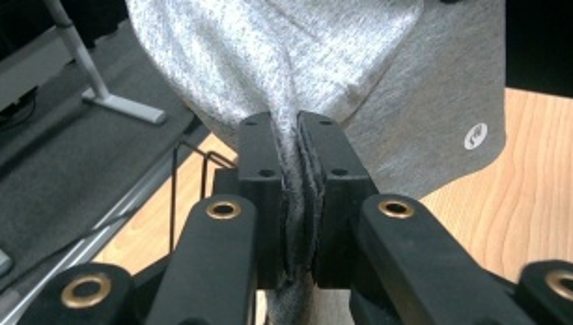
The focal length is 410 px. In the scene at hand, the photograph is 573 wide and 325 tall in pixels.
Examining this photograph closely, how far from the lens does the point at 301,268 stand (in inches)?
3.79

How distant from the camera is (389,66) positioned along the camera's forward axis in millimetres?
169

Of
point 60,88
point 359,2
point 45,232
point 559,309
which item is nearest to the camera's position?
point 559,309

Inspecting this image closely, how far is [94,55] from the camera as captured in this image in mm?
2120

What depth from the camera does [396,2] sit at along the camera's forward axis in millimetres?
164

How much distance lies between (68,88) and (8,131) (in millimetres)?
342

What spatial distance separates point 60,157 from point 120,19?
1.03m

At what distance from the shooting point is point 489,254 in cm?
38.9

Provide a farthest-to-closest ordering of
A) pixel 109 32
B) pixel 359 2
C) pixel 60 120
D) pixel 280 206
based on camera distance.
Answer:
pixel 109 32
pixel 60 120
pixel 359 2
pixel 280 206

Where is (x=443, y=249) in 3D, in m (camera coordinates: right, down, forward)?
(0.025, 0.014, 0.068)

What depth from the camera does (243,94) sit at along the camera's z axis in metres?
0.13

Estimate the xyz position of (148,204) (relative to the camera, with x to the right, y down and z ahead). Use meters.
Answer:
(-0.167, 0.051, 0.477)

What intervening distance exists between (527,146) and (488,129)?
288 mm

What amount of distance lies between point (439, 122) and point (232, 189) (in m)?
0.15

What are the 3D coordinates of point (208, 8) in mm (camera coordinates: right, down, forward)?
(-27, -52, 134)

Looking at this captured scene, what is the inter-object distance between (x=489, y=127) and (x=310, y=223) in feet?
0.59

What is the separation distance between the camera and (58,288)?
5.9 cm

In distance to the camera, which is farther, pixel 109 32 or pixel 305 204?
pixel 109 32

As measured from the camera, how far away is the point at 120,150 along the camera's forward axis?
1.54m

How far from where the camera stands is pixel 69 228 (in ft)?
4.25

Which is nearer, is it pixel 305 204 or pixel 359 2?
pixel 305 204

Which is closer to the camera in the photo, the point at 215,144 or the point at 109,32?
the point at 215,144

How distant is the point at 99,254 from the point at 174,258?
424 millimetres
